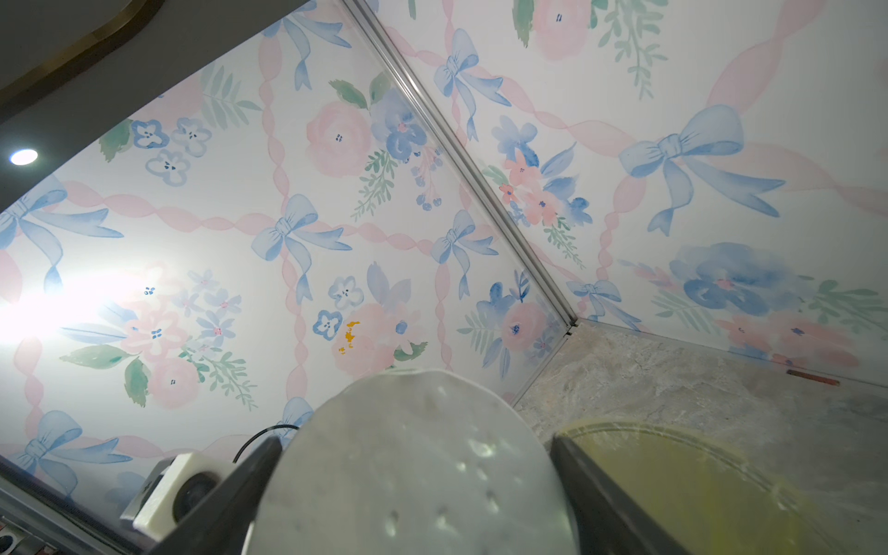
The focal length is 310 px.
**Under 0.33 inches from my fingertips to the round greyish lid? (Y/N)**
N

